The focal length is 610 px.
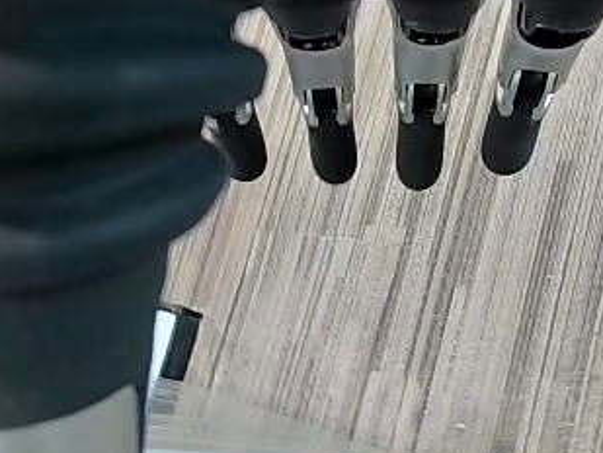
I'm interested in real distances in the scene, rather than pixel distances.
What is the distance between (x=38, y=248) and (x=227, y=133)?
0.110 meters

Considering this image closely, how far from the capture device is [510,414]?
0.633 m

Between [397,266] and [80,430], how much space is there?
0.742m

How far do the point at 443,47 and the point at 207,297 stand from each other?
899mm

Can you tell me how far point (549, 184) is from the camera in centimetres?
70.9

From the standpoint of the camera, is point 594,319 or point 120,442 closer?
point 120,442

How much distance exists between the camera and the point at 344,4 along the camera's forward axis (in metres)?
0.104

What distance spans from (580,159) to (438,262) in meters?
0.203

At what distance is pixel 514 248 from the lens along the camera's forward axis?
70.6cm

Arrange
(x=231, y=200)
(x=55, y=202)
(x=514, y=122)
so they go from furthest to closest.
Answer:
(x=231, y=200) > (x=514, y=122) > (x=55, y=202)

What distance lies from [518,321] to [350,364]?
231 mm

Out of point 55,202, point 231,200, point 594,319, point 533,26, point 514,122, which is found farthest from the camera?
point 231,200

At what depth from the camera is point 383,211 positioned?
845 millimetres

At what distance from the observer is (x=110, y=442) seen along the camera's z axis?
0.075m

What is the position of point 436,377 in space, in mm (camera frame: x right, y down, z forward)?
(159, 179, 704)

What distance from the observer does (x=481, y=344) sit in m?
0.685

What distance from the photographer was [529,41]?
0.408 feet

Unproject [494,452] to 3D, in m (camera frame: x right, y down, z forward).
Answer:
(0.210, 0.245, 0.627)

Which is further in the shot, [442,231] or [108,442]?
[442,231]

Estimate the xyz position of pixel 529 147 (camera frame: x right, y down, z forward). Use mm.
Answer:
(64, -22, 173)

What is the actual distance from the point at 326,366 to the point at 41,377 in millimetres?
769

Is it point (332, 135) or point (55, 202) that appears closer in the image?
point (55, 202)

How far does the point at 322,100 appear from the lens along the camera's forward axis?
0.539 ft
